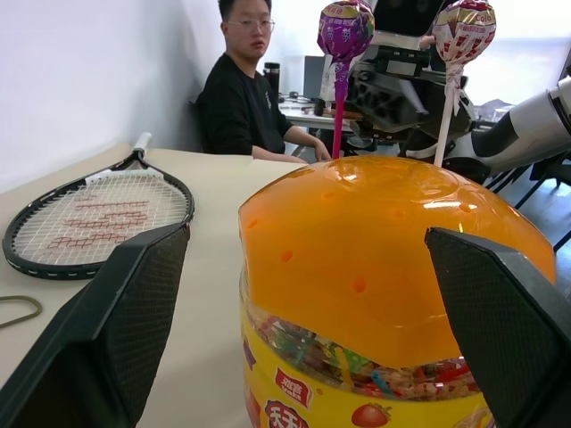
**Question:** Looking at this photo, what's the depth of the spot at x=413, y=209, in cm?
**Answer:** Somewhere near 12.6 cm.

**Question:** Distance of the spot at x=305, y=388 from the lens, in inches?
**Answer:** Close to 5.4 in.

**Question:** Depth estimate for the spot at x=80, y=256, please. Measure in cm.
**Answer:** Close to 44.7 cm.

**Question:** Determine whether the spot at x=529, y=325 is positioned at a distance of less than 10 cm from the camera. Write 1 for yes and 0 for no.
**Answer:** 1

